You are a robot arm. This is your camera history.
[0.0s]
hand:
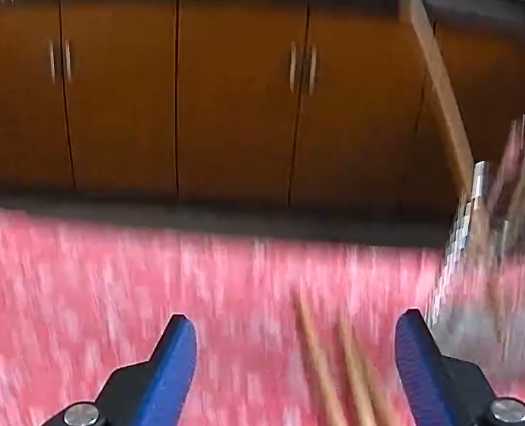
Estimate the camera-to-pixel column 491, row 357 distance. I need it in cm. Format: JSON {"answer_cm": 30}
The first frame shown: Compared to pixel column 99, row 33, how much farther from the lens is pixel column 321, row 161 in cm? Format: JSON {"answer_cm": 21}
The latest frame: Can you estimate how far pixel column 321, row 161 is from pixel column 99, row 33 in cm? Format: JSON {"answer_cm": 80}
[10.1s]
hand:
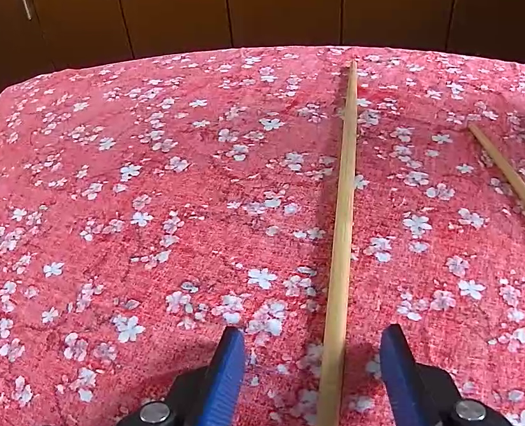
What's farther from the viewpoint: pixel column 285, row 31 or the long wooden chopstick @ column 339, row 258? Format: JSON {"answer": "pixel column 285, row 31"}
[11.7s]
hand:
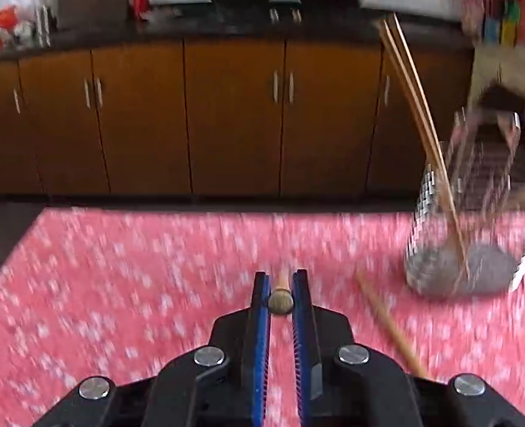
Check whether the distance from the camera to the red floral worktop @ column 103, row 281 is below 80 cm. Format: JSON {"answer": true}
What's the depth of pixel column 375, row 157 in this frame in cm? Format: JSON {"answer_cm": 151}
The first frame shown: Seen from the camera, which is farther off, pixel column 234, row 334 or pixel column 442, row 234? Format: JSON {"answer": "pixel column 442, row 234"}
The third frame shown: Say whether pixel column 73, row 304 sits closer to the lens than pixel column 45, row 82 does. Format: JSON {"answer": true}
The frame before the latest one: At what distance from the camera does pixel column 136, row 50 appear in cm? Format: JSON {"answer_cm": 131}
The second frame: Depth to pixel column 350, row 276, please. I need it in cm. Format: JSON {"answer_cm": 14}
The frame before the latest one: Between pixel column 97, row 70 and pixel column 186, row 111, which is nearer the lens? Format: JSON {"answer": "pixel column 186, row 111"}
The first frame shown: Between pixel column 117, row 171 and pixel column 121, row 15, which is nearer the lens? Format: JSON {"answer": "pixel column 121, row 15"}
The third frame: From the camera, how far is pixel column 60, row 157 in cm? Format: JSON {"answer_cm": 146}
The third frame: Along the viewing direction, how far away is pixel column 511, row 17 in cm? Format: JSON {"answer_cm": 144}
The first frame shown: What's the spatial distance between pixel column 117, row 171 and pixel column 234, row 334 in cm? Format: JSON {"answer_cm": 129}
